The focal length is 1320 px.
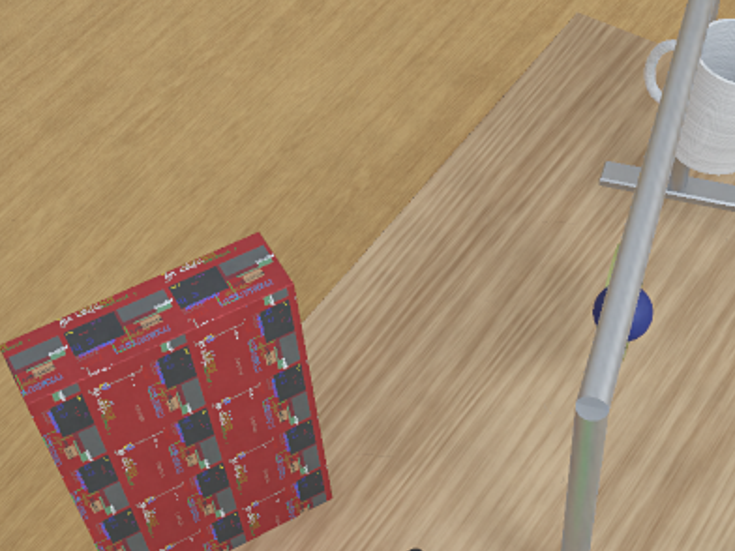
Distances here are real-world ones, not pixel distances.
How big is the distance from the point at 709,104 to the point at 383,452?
0.427 m

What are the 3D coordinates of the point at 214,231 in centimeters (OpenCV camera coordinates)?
(-27.6, -8.0, 241.3)

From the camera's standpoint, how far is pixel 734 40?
116.9 cm

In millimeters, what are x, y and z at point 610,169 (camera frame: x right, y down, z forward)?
(259, -113, 1400)

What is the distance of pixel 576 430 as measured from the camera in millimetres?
861

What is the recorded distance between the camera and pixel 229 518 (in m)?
1.121

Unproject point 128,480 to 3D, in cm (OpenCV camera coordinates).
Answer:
(-18.1, 15.6, 101.2)

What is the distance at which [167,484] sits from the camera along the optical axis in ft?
3.418

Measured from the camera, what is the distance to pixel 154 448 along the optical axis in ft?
3.283

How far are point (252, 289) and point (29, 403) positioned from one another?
0.170m

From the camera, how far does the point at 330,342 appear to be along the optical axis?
1.296m

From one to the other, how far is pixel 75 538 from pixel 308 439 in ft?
3.451

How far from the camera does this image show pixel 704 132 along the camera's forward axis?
3.803 feet

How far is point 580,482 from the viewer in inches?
35.58

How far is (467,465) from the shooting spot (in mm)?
1197
